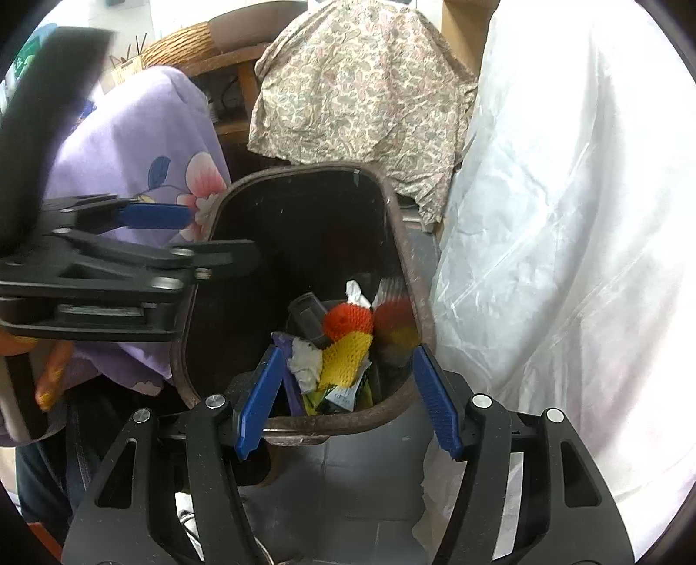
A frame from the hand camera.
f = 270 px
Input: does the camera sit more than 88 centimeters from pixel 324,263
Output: No
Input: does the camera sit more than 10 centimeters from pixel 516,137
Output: Yes
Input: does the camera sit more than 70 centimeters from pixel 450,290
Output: No
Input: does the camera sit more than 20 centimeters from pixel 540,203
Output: Yes
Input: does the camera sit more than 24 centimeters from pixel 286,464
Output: Yes
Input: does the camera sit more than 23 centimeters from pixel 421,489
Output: Yes
